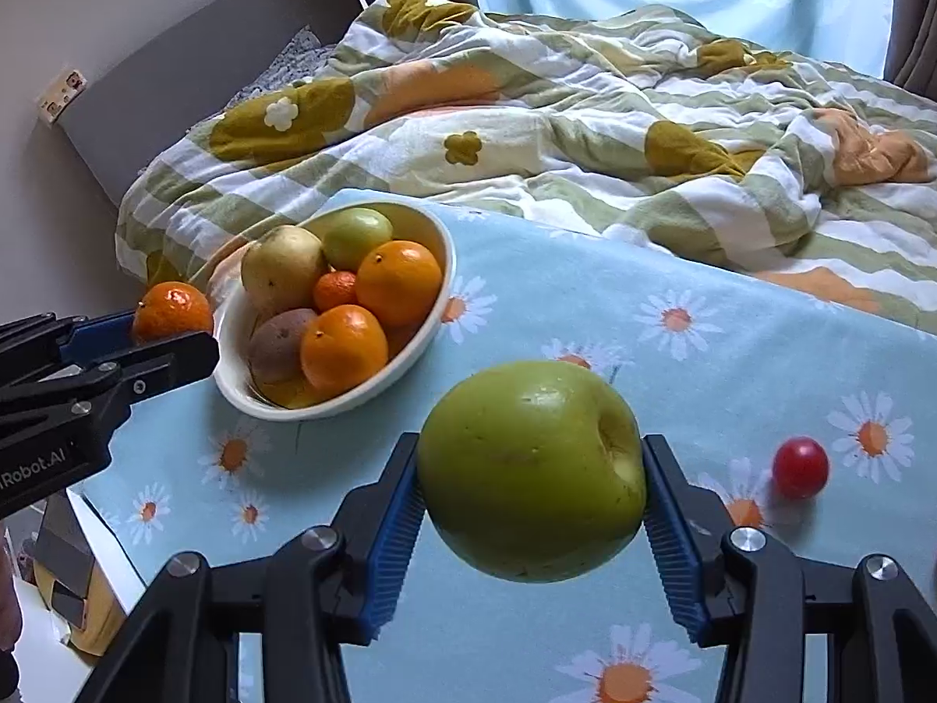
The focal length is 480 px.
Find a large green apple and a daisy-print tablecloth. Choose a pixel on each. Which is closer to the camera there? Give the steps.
Large green apple: at (532, 468), depth ≈ 8.6 cm
Daisy-print tablecloth: at (762, 355), depth ≈ 27.0 cm
Comparison: 8.6 < 27.0
Closer: large green apple
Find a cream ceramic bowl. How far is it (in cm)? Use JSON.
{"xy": [443, 262], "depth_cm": 31.5}
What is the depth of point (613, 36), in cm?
99.0
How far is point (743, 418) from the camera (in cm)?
24.8
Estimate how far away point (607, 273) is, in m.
0.330
